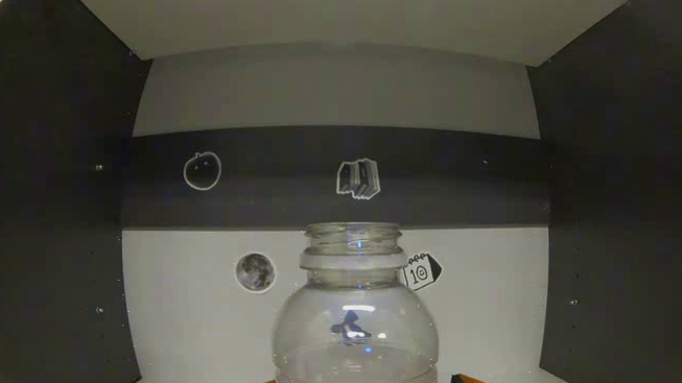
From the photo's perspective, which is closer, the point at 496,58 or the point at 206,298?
the point at 206,298

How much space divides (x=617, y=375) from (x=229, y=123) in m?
0.454

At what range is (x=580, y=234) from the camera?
0.266 m

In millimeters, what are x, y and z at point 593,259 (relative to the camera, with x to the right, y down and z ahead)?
(236, 64, 241)

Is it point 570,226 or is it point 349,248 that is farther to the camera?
point 570,226

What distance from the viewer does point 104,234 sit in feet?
0.881

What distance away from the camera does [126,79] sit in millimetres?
292

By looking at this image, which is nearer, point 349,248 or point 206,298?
point 349,248

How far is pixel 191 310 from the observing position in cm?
28.8

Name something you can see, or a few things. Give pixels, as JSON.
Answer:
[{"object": "grey cabinet", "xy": [17, 219]}]

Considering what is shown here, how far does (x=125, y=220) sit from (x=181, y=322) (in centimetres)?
13.3

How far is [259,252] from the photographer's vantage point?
298 millimetres

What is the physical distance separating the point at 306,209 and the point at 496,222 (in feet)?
0.627

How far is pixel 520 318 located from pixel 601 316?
0.332 feet

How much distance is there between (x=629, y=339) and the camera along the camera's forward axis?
0.563ft

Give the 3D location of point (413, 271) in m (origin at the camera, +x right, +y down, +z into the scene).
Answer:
(0.069, 0.086, 0.304)

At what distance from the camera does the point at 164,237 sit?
296 millimetres

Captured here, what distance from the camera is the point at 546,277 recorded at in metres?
0.312
